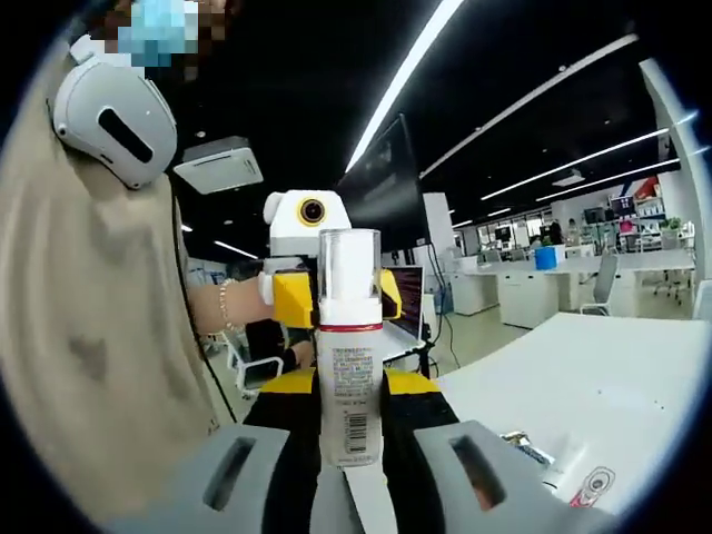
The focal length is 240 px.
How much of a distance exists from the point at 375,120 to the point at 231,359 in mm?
2624

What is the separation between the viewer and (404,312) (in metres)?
0.774

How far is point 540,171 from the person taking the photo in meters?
3.498

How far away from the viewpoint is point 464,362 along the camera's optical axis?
79.04 inches

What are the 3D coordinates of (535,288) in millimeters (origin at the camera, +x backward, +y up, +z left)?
(-2099, -257, -2099)

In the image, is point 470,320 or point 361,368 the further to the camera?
point 470,320

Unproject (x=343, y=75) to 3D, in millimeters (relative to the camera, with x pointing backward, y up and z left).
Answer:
(-1514, 1642, 90)

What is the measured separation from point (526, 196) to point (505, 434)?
626.8 cm

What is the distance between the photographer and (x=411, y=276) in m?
0.739

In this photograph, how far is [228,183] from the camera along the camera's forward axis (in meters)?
2.530

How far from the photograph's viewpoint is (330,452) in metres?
0.083

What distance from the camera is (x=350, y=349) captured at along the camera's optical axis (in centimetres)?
9.0

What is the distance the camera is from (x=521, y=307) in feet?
7.690

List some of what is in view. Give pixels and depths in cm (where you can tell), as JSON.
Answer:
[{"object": "small tube", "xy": [593, 487]}, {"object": "white table", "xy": [579, 378]}, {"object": "foam pump bottle", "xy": [348, 356], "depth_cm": 9.0}]

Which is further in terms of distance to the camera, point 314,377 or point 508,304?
point 508,304

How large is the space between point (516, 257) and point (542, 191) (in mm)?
2155

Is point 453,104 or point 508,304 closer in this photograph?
point 453,104

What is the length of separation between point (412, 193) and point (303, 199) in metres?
0.395
